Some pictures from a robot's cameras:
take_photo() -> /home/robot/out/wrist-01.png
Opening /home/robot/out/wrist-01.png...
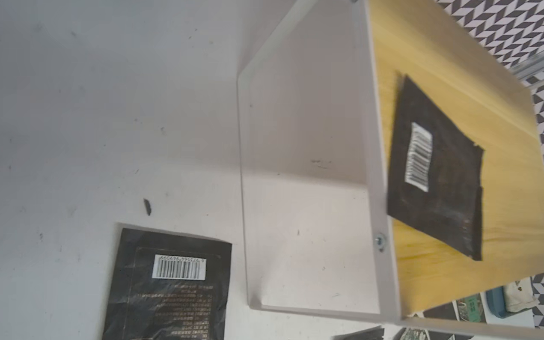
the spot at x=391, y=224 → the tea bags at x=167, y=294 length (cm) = 18.3
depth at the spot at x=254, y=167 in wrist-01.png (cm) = 30.5
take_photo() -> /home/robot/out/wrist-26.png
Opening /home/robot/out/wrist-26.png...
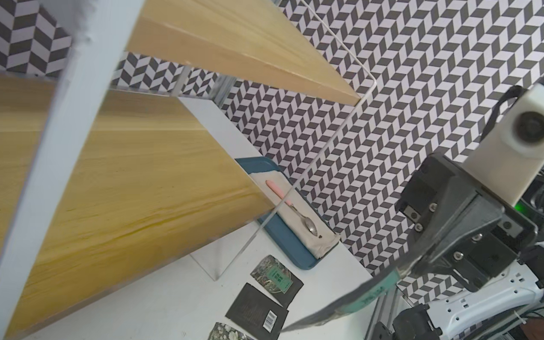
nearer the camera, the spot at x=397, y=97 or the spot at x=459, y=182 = spot at x=459, y=182
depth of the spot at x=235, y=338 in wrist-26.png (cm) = 40.6
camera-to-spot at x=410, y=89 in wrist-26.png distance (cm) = 70.8
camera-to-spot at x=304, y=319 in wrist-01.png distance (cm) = 29.5
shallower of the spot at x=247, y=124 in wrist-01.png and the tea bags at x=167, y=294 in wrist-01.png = tea bags at x=167, y=294 in wrist-01.png
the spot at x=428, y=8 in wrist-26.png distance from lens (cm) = 67.0
